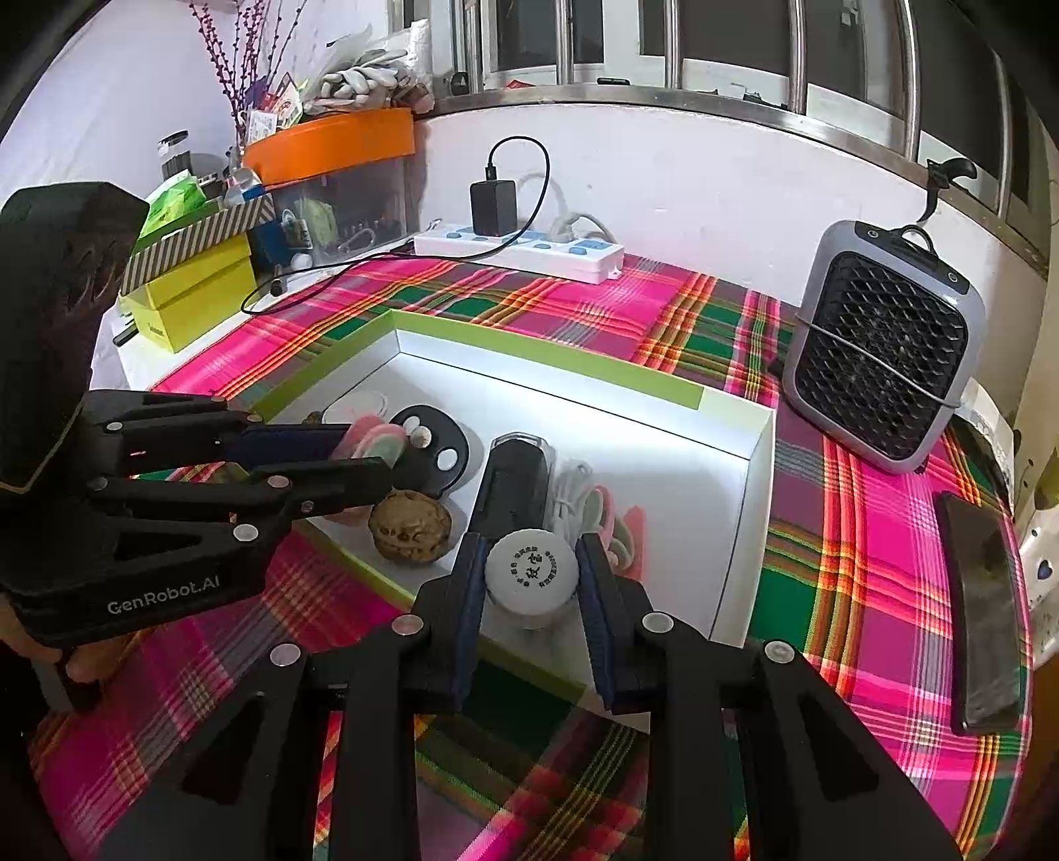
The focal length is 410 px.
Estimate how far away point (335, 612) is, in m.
0.140
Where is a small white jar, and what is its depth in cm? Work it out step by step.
Pixel: (530, 573)
Opposite edges: (494, 545), (569, 601)
Size in the image = sqrt((569 - 494)^2 + (601 - 545)^2) = 94 px
Physical size ≈ 2.6 cm
Distance from the camera = focal length * physical size / size in the image = 410 * 2.6 / 94 = 11.3 cm
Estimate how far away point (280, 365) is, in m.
0.283
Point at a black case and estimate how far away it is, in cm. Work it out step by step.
Pixel: (517, 491)
Opposite edges: (481, 483), (546, 501)
Size in the image = sqrt((546 - 481)^2 + (501 - 483)^2) = 67 px
Physical size ≈ 2.7 cm
Distance from the camera = focal length * physical size / size in the image = 410 * 2.7 / 67 = 16.5 cm
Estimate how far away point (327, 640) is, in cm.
13.2
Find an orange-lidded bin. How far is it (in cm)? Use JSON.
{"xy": [331, 173], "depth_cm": 39.5}
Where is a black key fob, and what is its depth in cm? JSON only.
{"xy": [431, 448], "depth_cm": 18.0}
